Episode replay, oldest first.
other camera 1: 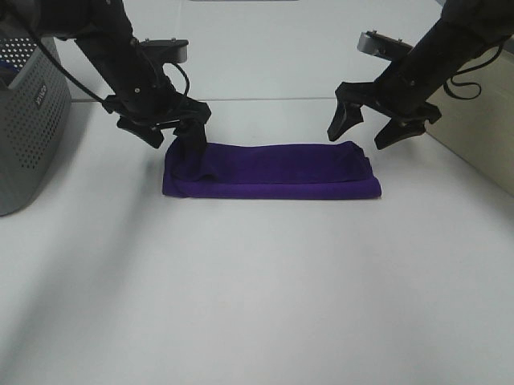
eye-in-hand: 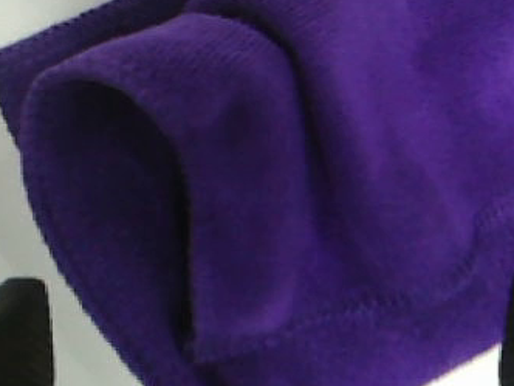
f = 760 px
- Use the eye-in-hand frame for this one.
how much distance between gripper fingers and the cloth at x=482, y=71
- approximately 96 millimeters
